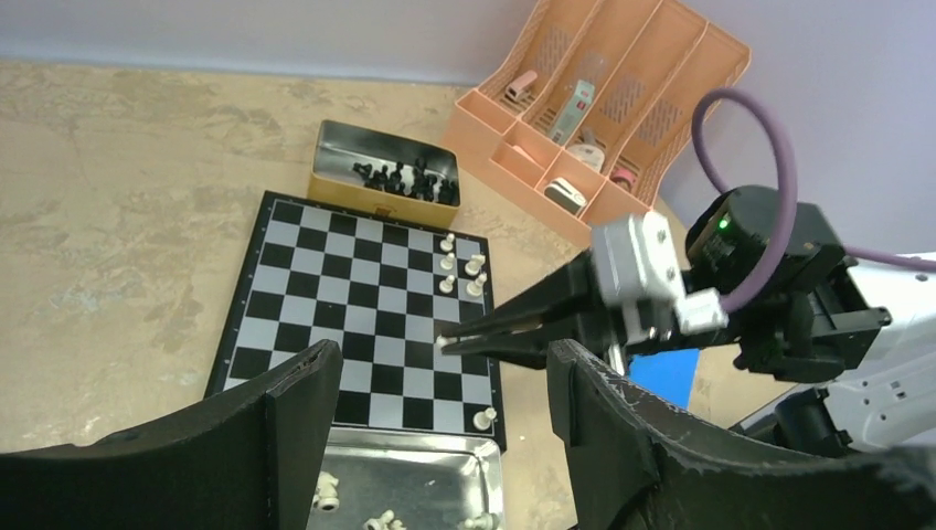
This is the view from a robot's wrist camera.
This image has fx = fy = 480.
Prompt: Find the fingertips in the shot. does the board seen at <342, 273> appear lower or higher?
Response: Higher

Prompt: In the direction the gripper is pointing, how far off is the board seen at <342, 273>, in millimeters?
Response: Approx. 269 millimeters

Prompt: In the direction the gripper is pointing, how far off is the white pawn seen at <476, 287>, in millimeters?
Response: Approx. 292 millimeters

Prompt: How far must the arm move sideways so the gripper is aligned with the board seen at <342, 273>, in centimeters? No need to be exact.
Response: Left 14 centimeters

